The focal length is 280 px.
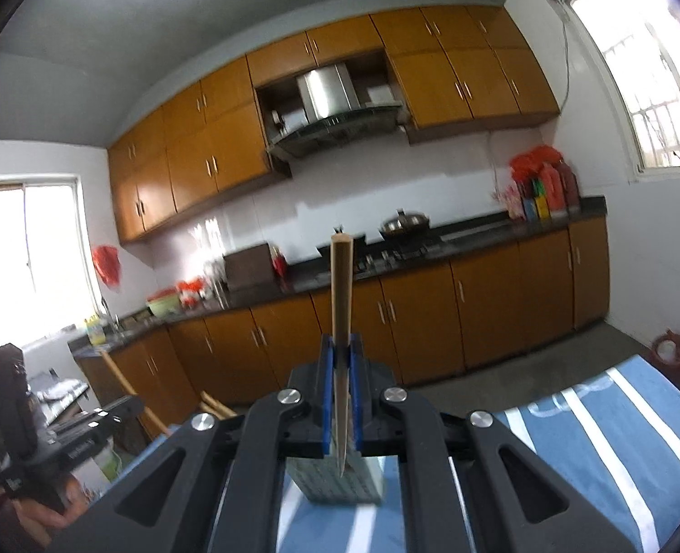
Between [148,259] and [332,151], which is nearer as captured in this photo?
[332,151]

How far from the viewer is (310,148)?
1.733m

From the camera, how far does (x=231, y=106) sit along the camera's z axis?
1.525 meters

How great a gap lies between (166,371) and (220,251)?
41.50 inches

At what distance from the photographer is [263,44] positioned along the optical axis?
1.462 m

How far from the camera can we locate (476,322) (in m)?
1.393

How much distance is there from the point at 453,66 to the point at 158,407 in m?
2.898

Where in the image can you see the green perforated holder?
[342, 481]

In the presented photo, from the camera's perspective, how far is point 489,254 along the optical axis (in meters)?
1.309

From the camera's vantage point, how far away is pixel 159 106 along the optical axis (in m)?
1.589

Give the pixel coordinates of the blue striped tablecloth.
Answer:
(605, 436)

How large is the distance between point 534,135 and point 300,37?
6.170 ft

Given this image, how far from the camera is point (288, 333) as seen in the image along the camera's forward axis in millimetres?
1556

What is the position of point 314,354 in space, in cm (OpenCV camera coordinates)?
(-14.9, 44.8, 156.1)

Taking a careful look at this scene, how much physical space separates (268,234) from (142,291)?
1370 millimetres

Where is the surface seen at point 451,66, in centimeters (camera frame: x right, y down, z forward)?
(69.9, -131.4, 128.2)

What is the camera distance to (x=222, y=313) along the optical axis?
1.597m

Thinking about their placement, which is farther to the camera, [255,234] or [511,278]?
[255,234]

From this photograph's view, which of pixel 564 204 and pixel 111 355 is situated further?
pixel 564 204
